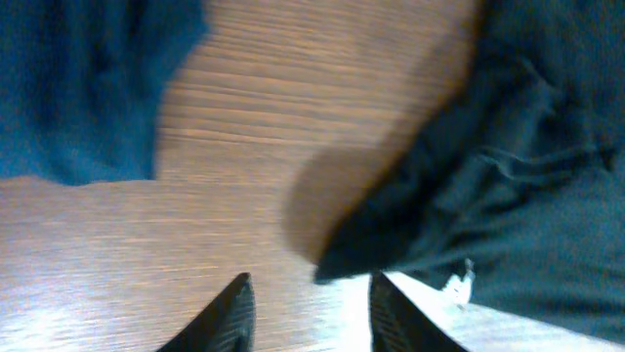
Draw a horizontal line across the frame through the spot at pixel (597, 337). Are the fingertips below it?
No.
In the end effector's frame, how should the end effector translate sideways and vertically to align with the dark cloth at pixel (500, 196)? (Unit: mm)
Right by 128 millimeters / down by 34 millimeters.
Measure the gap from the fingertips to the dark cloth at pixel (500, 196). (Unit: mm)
Approximately 177 millimeters.
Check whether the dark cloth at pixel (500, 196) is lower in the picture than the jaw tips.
No.
